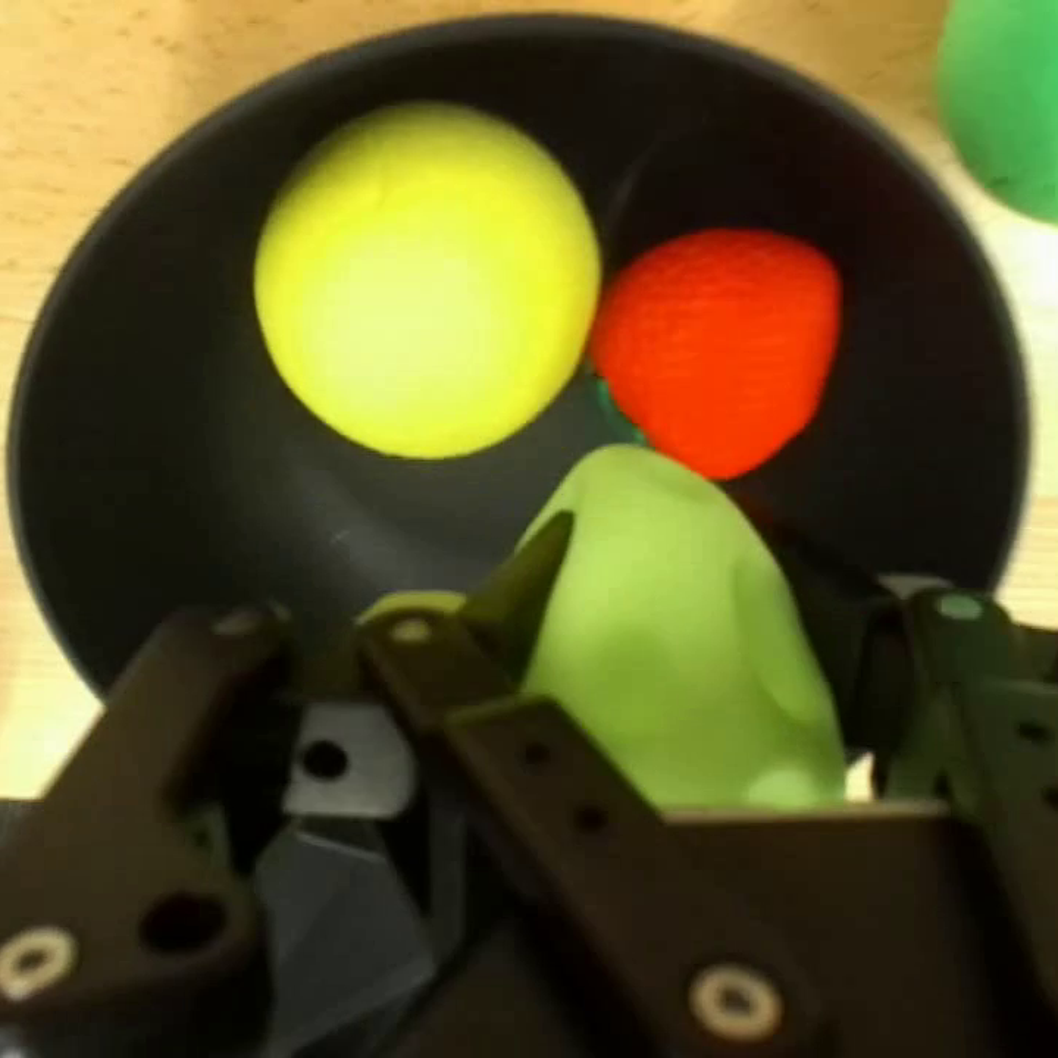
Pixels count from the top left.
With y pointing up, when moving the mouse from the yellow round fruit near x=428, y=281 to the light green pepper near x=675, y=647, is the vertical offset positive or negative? negative
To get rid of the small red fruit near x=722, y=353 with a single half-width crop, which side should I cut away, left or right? right
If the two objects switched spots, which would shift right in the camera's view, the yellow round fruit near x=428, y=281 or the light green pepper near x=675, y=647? the yellow round fruit
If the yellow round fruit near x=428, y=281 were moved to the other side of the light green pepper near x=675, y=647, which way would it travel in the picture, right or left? right
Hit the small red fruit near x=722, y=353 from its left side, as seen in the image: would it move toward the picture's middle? no
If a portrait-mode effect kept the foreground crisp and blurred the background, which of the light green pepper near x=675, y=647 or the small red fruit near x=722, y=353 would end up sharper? the light green pepper
